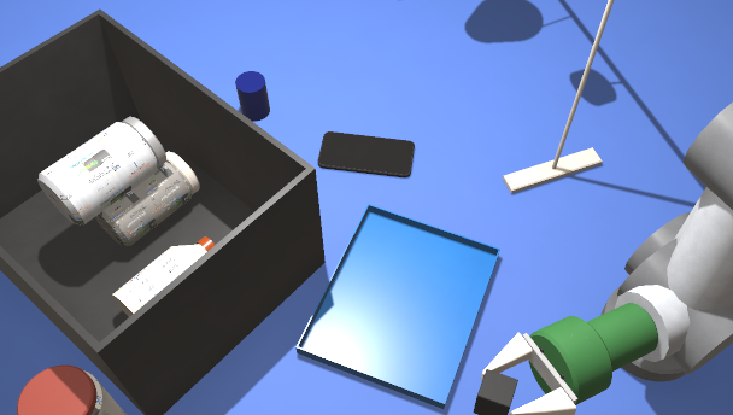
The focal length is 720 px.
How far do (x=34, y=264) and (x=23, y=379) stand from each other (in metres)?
0.164

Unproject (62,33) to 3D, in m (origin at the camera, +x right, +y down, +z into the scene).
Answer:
(-0.394, -0.227, 0.969)

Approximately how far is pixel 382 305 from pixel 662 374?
1.221 feet

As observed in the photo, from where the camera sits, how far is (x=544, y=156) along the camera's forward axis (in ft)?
3.714

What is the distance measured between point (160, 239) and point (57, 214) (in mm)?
159

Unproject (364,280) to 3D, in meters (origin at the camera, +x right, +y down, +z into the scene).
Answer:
(-0.002, 0.101, 1.008)

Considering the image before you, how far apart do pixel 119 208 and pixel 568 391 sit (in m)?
0.626

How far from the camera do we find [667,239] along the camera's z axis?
0.803 m

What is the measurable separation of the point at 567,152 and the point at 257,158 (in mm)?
502

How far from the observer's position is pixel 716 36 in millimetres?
1285

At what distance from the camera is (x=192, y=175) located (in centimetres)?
104.0

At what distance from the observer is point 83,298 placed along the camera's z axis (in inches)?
39.26

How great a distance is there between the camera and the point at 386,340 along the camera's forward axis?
95.8 centimetres

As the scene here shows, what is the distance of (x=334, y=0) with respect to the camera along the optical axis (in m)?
1.335

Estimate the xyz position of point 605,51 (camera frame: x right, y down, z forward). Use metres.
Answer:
(0.427, -0.279, 1.263)

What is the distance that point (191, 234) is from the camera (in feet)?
3.451

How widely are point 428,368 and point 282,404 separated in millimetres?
189

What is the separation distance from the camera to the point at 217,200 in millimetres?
1084
